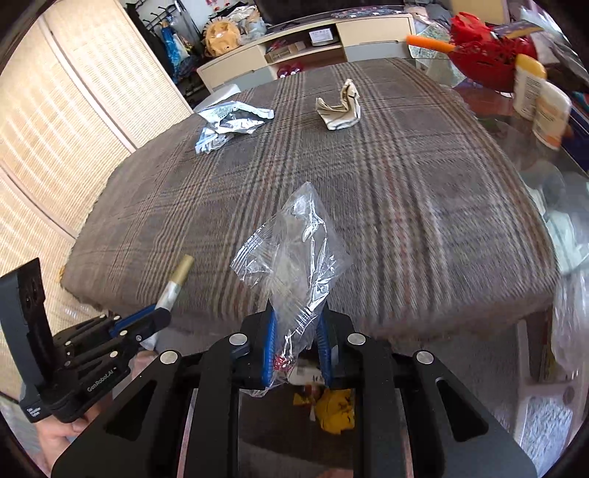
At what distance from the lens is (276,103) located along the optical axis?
0.35 metres

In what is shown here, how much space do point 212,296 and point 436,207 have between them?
194 mm

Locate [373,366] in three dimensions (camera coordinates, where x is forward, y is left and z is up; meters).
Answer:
(0.060, -0.025, -0.039)

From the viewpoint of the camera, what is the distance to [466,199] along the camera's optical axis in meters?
0.14

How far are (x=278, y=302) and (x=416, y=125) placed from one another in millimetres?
240

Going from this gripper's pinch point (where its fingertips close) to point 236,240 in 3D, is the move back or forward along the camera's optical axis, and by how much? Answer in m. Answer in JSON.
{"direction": "forward", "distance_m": 0.072}

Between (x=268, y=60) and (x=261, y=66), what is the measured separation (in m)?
0.07

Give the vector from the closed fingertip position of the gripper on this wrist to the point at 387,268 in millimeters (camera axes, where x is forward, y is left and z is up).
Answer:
(11, -61, 19)

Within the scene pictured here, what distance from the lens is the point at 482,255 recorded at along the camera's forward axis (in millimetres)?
117

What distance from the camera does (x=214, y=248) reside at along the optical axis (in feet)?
0.67

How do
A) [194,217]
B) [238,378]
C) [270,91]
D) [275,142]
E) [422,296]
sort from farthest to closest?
[270,91] > [275,142] > [194,217] > [422,296] > [238,378]

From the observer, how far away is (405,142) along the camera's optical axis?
7.70 inches

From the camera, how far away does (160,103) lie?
85.5 cm

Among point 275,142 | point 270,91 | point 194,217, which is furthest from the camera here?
point 270,91

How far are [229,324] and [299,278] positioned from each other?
91mm

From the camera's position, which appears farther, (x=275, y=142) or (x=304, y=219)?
(x=275, y=142)

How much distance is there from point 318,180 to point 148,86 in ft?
3.85

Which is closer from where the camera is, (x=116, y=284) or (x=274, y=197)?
(x=274, y=197)

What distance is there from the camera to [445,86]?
233 millimetres

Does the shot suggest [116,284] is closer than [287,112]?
Yes

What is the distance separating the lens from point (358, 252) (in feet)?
0.51

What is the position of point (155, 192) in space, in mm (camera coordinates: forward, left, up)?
(332, 238, 85)

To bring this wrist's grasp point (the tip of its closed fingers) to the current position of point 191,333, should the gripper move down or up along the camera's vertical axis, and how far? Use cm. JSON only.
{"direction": "down", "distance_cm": 4.3}

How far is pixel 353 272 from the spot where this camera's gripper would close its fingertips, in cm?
4.6

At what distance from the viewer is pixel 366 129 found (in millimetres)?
225

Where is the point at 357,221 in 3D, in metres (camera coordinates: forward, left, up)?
(0.168, -0.048, 0.016)

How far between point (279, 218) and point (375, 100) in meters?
0.25
